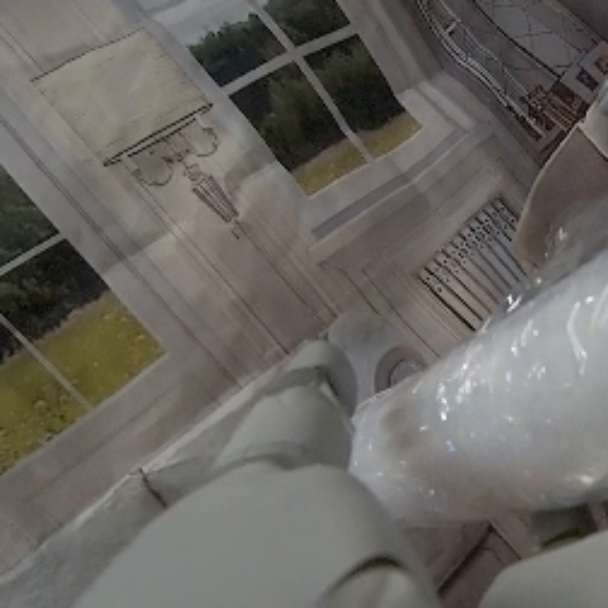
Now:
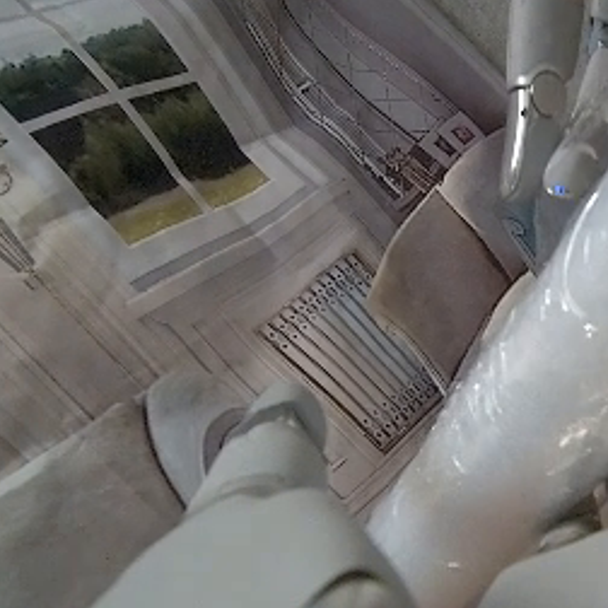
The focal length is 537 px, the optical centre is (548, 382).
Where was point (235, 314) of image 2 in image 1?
[396, 259]
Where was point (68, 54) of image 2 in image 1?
[254, 18]
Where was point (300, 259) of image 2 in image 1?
[451, 204]
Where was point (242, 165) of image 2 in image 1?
[398, 113]
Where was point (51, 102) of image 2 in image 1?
[244, 65]
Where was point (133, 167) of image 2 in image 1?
[309, 122]
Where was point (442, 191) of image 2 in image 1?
[584, 128]
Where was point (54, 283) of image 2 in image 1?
[253, 232]
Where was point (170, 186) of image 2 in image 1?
[338, 139]
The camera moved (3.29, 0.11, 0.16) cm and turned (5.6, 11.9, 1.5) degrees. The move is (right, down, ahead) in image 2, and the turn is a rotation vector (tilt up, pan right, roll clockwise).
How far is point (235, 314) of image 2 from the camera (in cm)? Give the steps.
Match in image 1: (396, 259)
Lens distortion: small, but non-square pixels can throw off triangulation
Depth by eye ≈ 55.5 cm
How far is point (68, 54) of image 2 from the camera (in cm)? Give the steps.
Match in image 1: (254, 18)
Lens distortion: small, but non-square pixels can throw off triangulation
Depth by eye ≈ 53.1 cm
